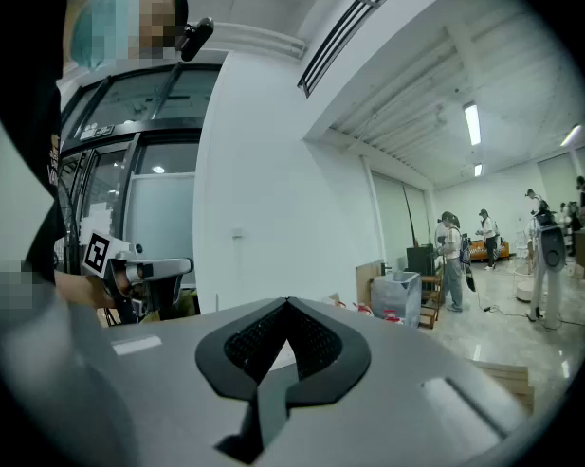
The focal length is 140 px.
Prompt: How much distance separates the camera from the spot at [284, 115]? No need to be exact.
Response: Its depth is about 61 inches.

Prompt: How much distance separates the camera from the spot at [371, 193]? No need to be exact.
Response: Its depth is about 80 inches.

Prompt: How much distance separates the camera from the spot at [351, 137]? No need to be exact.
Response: Its depth is about 73 inches.

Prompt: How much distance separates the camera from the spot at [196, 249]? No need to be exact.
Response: Its depth is about 40 inches.

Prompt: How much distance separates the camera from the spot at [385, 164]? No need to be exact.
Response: Its depth is about 92 inches.

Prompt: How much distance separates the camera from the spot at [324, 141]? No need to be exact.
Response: Its depth is about 68 inches.

